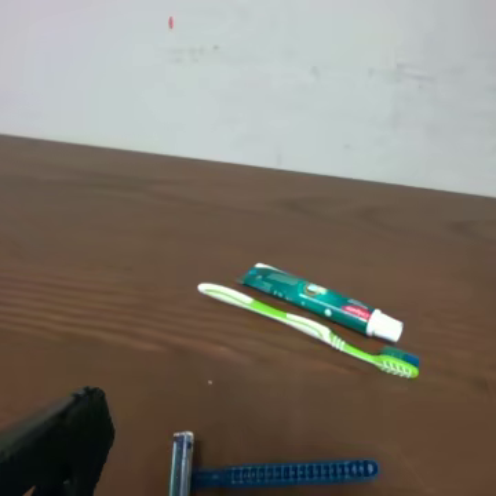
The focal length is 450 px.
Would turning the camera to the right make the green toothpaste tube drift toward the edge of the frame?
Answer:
No
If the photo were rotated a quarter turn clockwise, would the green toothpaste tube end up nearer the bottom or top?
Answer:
Bottom
